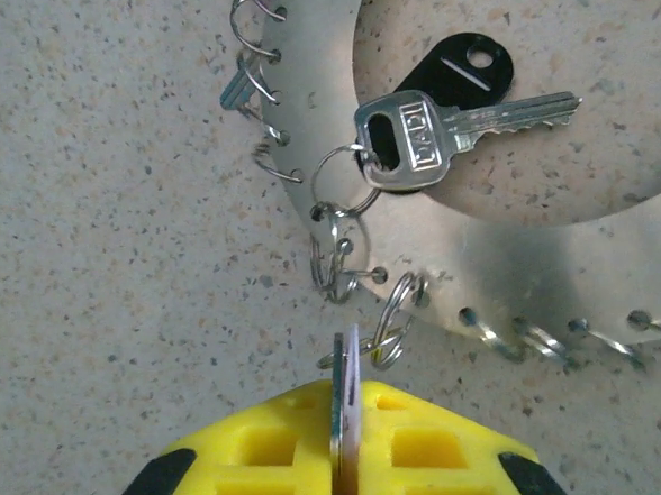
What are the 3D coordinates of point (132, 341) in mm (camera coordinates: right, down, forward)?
(-79, 38, 175)

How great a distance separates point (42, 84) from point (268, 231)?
12.2 centimetres

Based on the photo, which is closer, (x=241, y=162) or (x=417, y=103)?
(x=417, y=103)

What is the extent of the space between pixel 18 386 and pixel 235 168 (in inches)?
6.41

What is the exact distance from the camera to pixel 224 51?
143mm

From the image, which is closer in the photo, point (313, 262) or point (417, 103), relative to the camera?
point (417, 103)

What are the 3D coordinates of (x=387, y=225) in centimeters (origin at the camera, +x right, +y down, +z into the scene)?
(1.6, -0.6, 12.3)

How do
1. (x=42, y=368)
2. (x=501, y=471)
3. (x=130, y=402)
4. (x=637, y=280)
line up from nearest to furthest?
(x=501, y=471) < (x=637, y=280) < (x=130, y=402) < (x=42, y=368)

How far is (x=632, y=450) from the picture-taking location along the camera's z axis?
0.107m

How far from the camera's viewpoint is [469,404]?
0.403ft

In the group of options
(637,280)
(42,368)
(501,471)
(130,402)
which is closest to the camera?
(501,471)

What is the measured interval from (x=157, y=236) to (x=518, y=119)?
0.128 m

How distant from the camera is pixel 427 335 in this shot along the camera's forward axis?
125 millimetres

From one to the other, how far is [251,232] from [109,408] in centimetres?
10.6

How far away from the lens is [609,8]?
99mm

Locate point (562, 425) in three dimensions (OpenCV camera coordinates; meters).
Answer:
(0.061, 0.047, 0.113)

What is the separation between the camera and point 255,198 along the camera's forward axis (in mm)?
144

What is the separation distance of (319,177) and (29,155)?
14.0 cm

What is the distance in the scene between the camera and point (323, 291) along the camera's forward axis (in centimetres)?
13.8

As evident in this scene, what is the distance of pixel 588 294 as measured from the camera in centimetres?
10.4

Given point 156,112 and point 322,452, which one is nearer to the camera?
point 322,452

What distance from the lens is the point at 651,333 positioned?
3.96 inches
